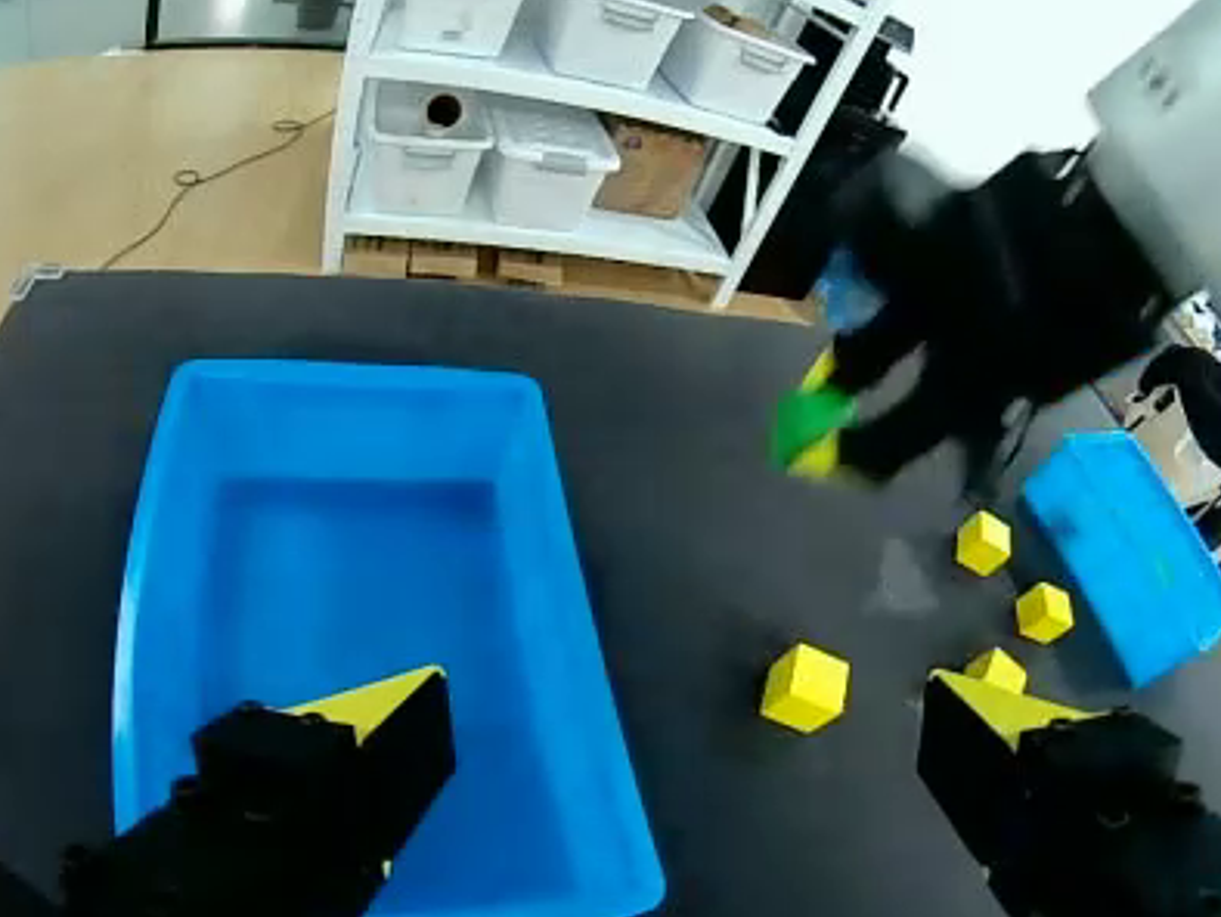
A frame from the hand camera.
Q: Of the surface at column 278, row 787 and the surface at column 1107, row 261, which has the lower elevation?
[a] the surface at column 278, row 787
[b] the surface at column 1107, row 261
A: [a]
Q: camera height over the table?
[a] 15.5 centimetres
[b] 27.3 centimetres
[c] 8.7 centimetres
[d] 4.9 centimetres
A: [b]
